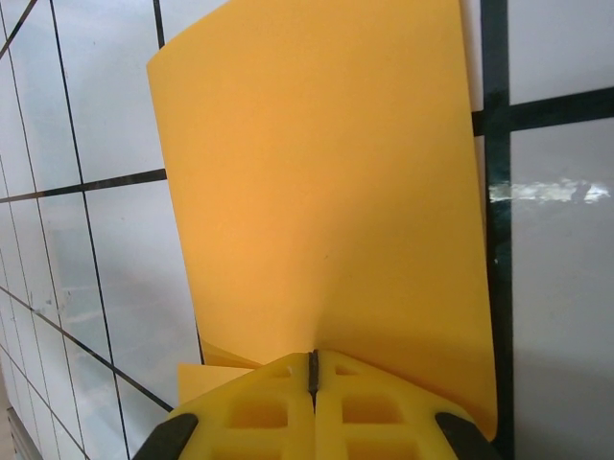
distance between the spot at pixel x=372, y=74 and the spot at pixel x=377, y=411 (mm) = 64
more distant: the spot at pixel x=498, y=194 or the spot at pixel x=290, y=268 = spot at pixel x=290, y=268
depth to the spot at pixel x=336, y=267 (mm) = 85
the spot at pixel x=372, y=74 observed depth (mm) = 71
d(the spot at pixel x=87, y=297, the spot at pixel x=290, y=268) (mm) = 178
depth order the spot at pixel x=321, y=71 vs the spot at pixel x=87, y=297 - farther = spot at pixel x=87, y=297
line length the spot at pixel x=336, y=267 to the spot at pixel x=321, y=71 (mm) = 42
